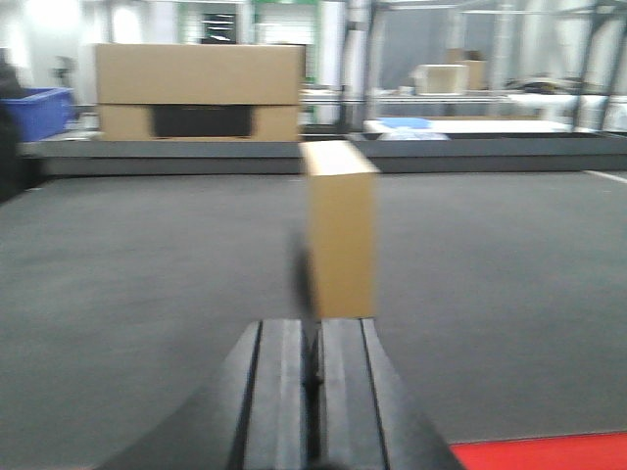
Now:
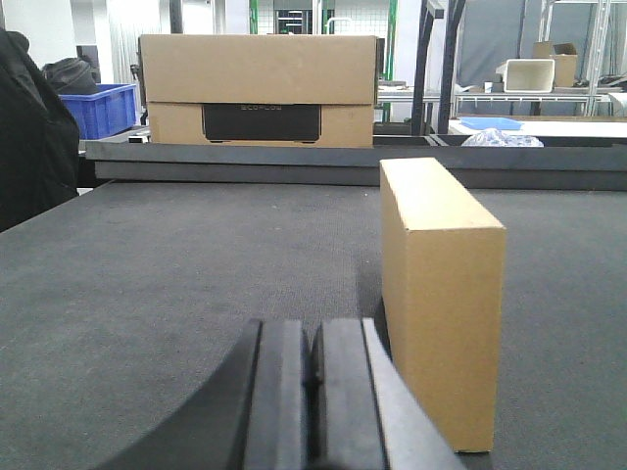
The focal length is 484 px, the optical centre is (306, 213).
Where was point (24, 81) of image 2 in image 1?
out of view
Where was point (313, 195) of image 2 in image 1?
[248, 184]
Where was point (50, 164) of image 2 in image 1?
out of view
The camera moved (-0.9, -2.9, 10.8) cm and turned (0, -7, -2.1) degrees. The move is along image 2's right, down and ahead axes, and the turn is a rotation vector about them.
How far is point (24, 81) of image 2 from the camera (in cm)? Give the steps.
Match in image 1: out of view, so can't triangulate
Estimated depth ≈ 106.6 cm
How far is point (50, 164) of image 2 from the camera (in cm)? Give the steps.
Match in image 1: out of view, so can't triangulate
Estimated depth ≈ 112.4 cm
